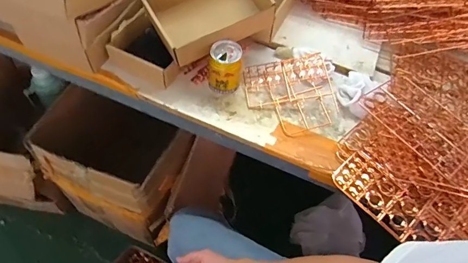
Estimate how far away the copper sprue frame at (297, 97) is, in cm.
70.6
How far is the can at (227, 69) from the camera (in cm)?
68.1
